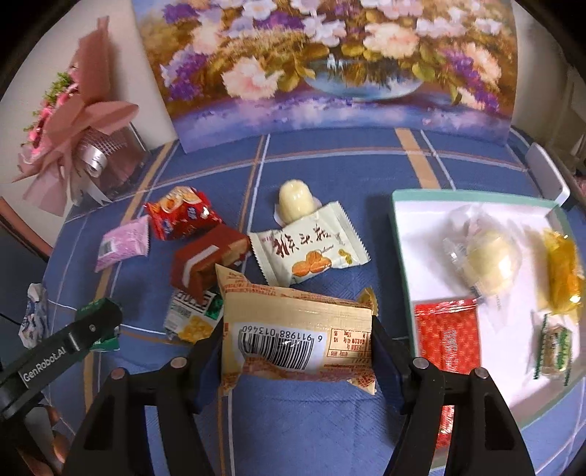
1. Checking: how far is the point at (454,122) from my camera right now?
1) 23.9 cm
2) 35.5 cm
1
2. Work out how far the point at (477,291) is from the point at (454,122).
1) 27.9 cm
2) 77.0 cm
3) 16.8 cm
4) 46.4 cm
1
3. I'd like to know which is nearer the camera: the point at (149,181) or the point at (213,220).
1) the point at (213,220)
2) the point at (149,181)
1
4. Depth to the point at (230,106), please.
1) 13.4 cm
2) 6.7 cm
3) 26.9 cm
3
5. Let me know the depth of the point at (154,311).
1) 5.3 cm
2) 20.1 cm
3) 2.7 cm
4) 10.3 cm
2
6. what is distance of the point at (359,287) to the camera
1) 33.1 cm
2) 17.9 cm
2
7. How far off is the point at (477,291) from whoever took this picture?
1) 7.2 cm
2) 13.4 cm
2
